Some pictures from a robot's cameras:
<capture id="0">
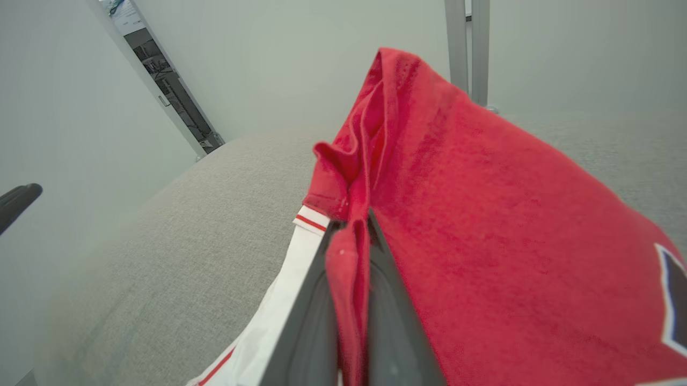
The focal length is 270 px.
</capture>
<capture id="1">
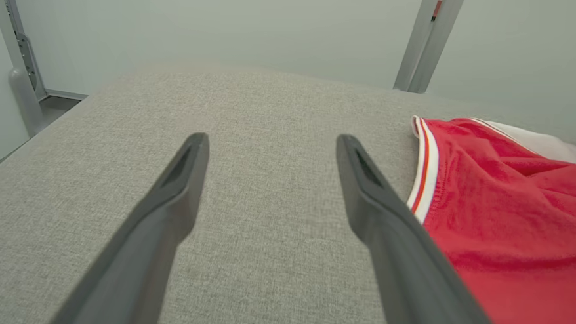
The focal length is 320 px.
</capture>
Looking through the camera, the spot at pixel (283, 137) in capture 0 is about 49.6cm away.
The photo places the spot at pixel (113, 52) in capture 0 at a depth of 69.0cm.
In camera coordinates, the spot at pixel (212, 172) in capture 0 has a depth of 46.2cm.
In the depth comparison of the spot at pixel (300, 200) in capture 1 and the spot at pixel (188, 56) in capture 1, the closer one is the spot at pixel (300, 200) in capture 1.
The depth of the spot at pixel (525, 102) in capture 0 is 56.5cm.
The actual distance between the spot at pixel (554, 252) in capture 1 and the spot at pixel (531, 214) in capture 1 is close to 2.6cm.
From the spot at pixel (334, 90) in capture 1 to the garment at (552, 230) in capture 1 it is 27.4cm.
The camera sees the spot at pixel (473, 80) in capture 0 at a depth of 58.7cm.
